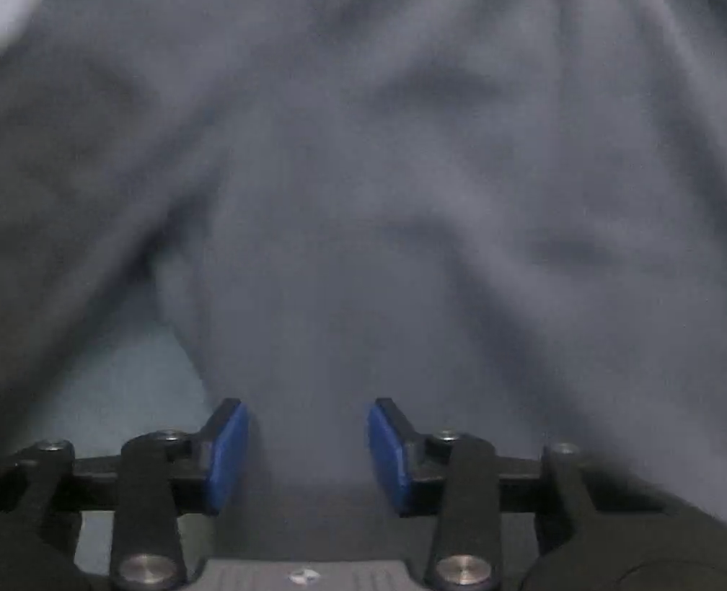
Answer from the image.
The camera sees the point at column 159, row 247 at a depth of 235 millimeters.
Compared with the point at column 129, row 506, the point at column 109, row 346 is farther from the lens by 154 millimeters.
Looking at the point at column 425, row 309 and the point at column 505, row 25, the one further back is the point at column 505, row 25.
